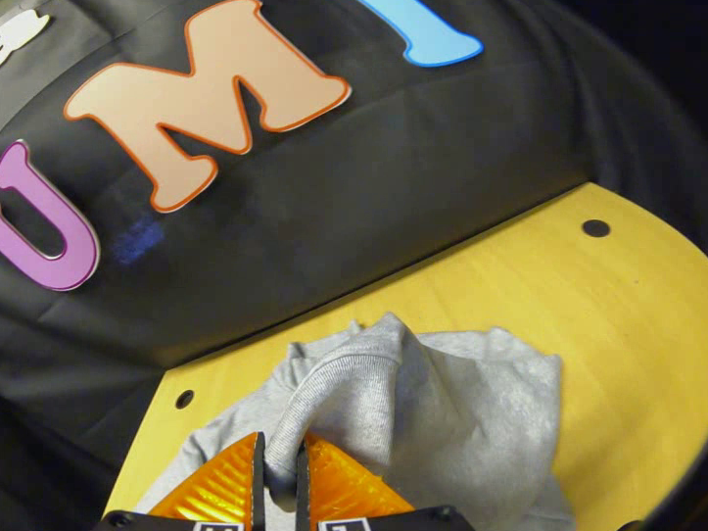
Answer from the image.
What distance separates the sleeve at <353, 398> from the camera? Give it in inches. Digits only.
5.3

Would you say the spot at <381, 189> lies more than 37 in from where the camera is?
No

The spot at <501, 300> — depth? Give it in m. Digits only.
0.402

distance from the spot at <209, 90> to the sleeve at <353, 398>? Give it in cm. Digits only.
47.9

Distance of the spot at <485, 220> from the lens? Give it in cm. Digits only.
53.5

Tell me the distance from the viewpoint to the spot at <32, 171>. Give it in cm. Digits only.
28.4

